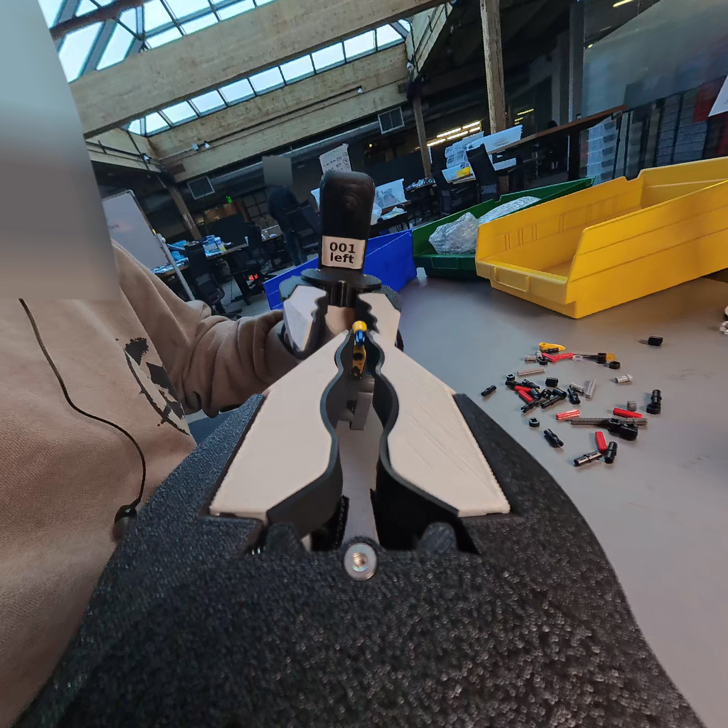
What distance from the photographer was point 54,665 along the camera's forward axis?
0.159 meters

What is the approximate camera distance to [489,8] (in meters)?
4.051

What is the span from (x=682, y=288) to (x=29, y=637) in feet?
1.958

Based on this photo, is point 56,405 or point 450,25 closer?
point 56,405

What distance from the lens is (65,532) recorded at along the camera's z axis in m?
0.175

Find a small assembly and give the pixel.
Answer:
(357, 354)

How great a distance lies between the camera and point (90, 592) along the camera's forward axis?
0.177m

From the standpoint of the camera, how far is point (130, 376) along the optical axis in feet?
0.848

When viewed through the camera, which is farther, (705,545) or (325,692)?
(705,545)

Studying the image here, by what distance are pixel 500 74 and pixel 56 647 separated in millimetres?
6307

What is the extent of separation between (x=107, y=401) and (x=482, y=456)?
266 mm

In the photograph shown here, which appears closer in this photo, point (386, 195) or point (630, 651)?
point (630, 651)

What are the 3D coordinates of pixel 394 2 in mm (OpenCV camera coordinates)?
(404, -4728, 3995)

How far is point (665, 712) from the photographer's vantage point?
4.0cm

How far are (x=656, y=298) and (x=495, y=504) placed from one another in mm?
423

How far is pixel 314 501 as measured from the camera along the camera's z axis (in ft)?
0.224

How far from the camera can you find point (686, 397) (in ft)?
0.720

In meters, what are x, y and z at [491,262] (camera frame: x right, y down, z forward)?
(0.195, -0.155, 0.466)
